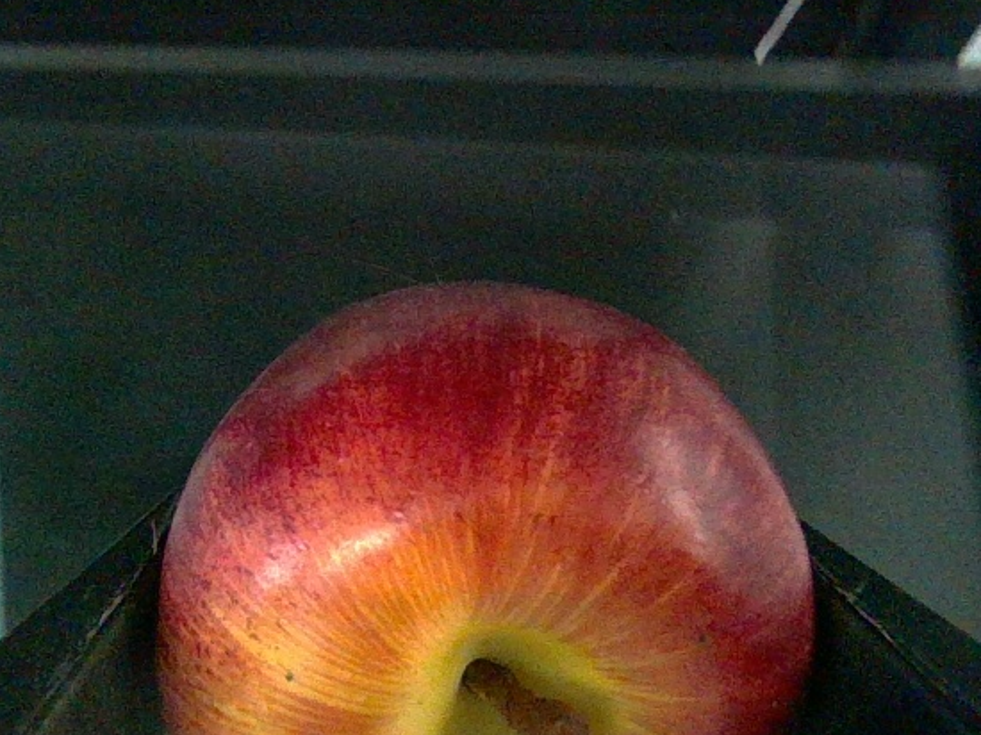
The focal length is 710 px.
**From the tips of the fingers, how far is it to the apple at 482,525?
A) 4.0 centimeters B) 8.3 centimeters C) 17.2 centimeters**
A

